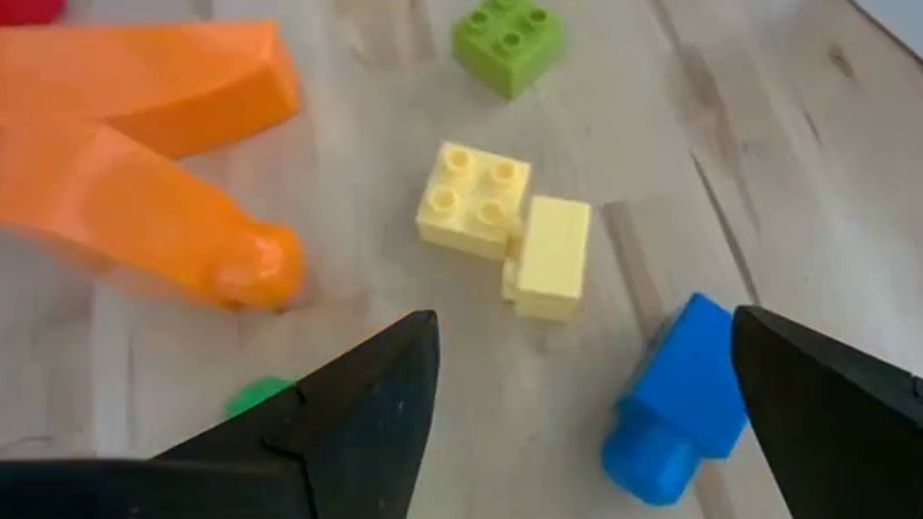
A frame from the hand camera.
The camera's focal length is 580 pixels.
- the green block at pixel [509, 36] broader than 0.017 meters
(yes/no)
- Yes
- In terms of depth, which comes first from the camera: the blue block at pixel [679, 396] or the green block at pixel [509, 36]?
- That's the blue block.
